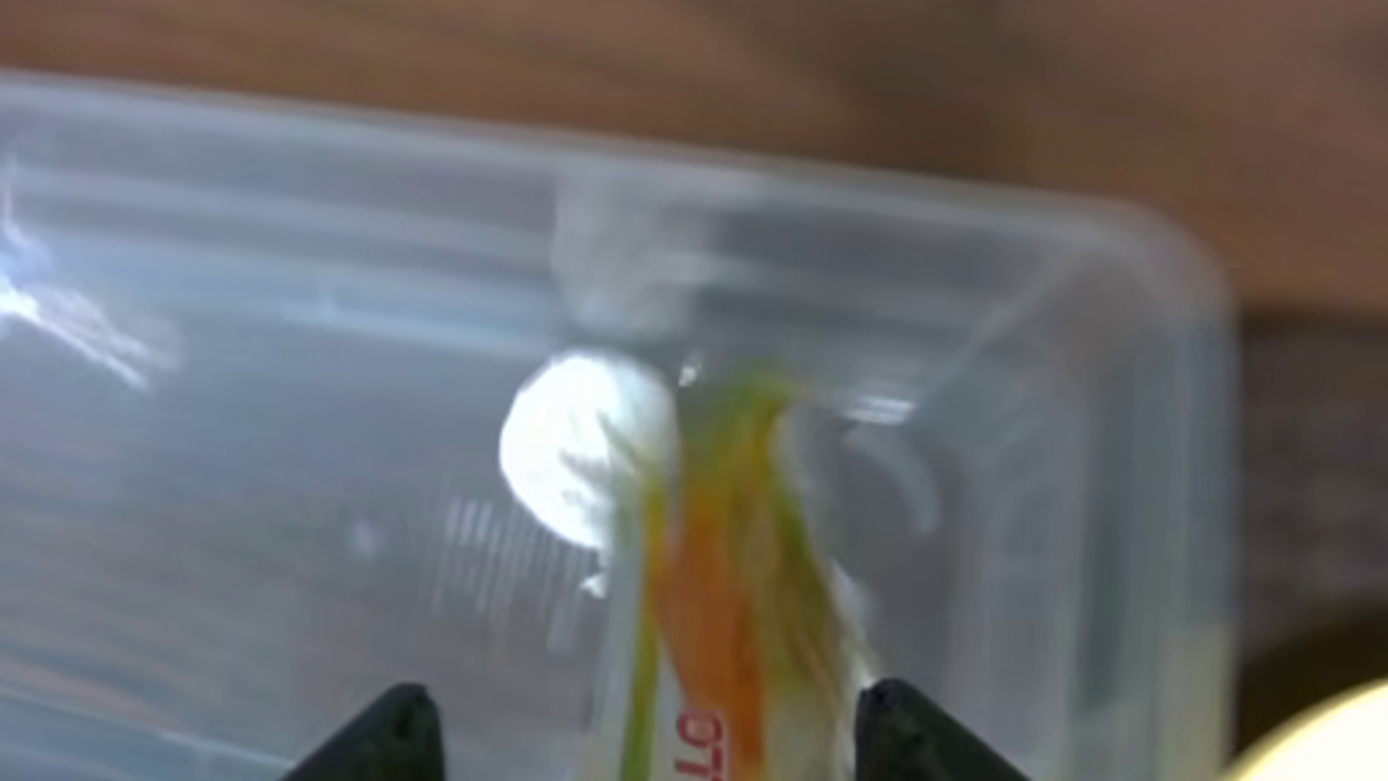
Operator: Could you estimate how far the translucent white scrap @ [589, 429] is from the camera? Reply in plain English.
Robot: Relative to the camera, the translucent white scrap @ [589, 429] sits at a depth of 21.0 cm.
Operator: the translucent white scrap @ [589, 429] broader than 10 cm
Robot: No
